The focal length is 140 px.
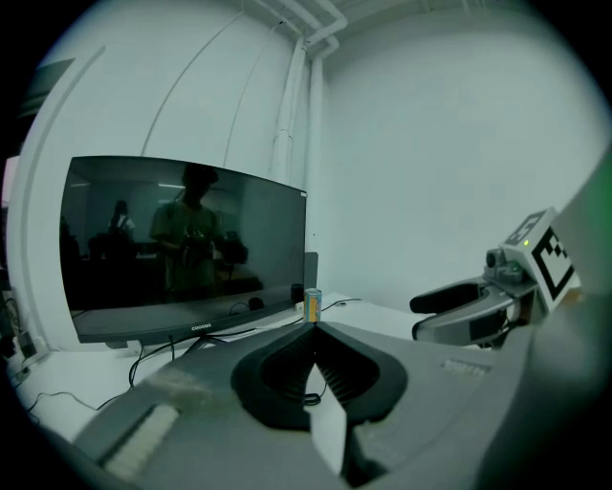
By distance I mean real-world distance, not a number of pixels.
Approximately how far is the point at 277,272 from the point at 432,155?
853mm

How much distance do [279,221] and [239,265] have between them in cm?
15.5

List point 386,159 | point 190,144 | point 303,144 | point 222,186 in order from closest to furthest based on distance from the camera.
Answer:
point 222,186, point 190,144, point 386,159, point 303,144

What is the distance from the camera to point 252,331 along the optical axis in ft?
1.281

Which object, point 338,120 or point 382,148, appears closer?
point 382,148

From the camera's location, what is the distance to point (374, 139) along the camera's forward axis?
0.674 m

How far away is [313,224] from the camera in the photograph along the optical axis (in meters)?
0.692

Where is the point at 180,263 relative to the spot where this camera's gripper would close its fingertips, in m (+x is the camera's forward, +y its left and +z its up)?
(0.116, 0.261, 0.022)

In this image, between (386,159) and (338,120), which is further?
(338,120)

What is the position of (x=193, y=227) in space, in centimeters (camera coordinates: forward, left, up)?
(24.0, 23.1, 4.0)

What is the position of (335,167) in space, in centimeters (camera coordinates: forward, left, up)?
(84.9, -16.3, 51.7)

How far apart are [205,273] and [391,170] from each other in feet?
2.842

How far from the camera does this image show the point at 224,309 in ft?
0.955

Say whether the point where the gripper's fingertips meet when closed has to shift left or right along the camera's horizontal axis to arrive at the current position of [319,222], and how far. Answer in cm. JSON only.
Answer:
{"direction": "right", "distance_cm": 4.3}

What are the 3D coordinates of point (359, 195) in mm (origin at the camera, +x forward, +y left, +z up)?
(756, -275, 289)

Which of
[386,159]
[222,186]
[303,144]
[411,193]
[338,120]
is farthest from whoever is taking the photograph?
[338,120]

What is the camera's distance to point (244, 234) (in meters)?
0.318

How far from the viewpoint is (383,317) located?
1.778 ft

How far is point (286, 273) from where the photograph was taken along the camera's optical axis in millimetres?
411

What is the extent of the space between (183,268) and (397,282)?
797 mm

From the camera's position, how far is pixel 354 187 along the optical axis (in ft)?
2.536

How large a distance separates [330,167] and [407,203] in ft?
1.726

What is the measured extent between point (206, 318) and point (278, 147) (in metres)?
0.645

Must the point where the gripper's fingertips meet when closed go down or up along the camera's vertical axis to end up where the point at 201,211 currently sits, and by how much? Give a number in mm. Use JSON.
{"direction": "up", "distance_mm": 125}

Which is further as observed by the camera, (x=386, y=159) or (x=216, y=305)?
(x=386, y=159)

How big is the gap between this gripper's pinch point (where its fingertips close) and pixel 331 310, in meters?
0.552

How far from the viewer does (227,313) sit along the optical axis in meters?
0.295
